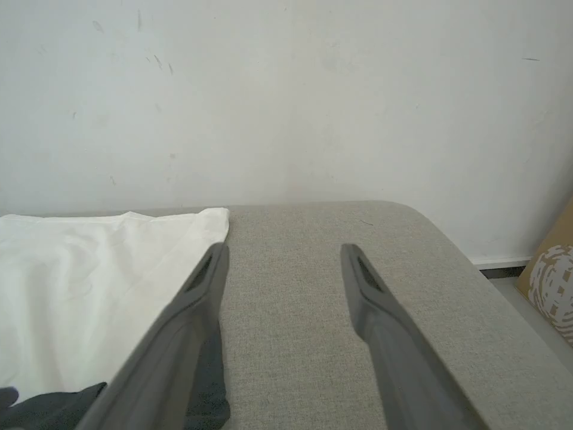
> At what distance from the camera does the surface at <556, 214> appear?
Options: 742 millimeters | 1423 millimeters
742 millimeters
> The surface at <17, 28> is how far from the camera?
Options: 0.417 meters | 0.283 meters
0.417 meters
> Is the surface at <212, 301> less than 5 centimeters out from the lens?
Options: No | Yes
No
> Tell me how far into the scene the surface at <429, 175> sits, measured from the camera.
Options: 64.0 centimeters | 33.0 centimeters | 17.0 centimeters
64.0 centimeters
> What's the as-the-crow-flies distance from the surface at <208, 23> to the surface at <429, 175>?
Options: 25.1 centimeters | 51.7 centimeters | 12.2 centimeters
51.7 centimeters
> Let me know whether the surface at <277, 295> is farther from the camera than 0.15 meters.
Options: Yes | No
Yes
